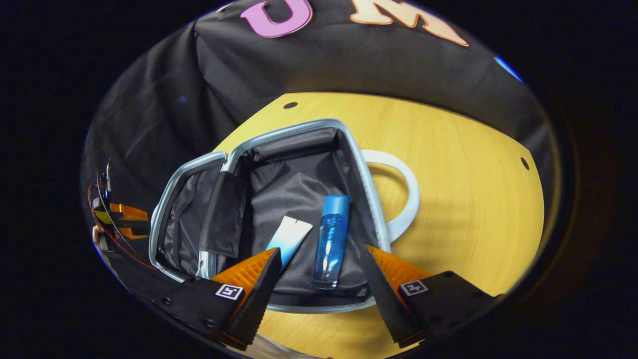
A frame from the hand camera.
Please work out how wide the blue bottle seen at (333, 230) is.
around 3.6 centimeters
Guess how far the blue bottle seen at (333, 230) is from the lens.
around 20.0 centimeters
